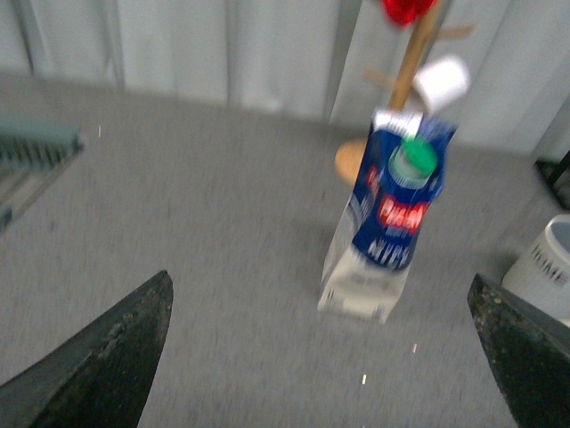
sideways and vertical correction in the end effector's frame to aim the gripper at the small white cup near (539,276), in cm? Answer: Right by 25.8 centimeters; down by 16.6 centimeters
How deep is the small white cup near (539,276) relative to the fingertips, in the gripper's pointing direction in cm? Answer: 21.1 centimeters
